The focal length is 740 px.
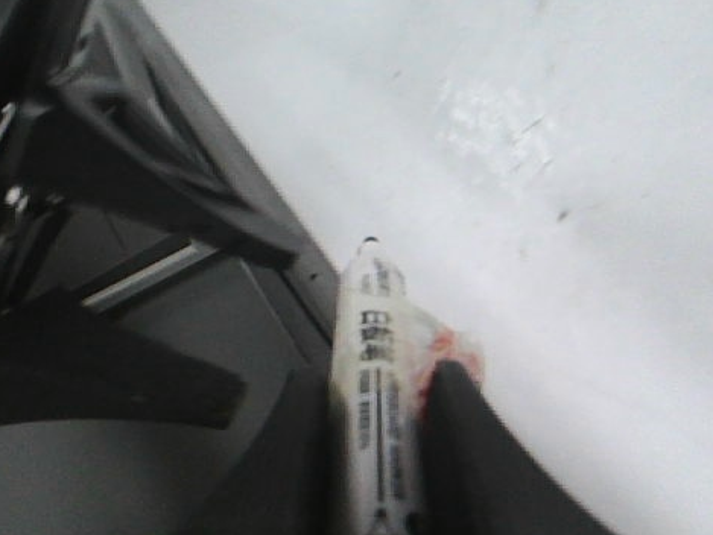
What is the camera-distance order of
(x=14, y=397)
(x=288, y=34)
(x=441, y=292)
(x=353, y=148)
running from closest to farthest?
(x=14, y=397)
(x=441, y=292)
(x=353, y=148)
(x=288, y=34)

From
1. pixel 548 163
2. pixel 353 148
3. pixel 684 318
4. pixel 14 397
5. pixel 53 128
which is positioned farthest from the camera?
pixel 353 148

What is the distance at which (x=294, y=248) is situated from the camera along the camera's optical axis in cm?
19.2

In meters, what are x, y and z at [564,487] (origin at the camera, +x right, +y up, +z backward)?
(0.074, -0.077, -0.268)

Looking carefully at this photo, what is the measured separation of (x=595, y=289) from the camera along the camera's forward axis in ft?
0.862

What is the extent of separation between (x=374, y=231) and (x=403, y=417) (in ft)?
0.763

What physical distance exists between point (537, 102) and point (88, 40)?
0.166m

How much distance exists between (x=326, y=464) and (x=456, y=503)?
18 mm

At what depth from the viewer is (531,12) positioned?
0.287m

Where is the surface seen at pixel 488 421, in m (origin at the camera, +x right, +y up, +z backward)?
(0.017, -0.019, -0.094)

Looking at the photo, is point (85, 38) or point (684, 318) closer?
point (85, 38)

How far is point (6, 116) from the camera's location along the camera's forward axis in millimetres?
184

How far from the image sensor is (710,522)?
0.235 meters

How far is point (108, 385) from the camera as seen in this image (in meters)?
0.193

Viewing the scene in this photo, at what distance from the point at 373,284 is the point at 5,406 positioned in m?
0.119

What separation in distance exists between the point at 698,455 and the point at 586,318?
5.6cm

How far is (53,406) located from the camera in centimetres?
19.7

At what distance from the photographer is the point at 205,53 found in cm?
42.9

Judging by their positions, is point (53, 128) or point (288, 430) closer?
point (288, 430)

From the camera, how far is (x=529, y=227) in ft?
0.922

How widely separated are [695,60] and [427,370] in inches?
7.26

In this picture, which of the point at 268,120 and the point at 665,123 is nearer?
the point at 665,123

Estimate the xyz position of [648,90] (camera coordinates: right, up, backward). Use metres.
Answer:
(0.102, 0.062, -0.254)
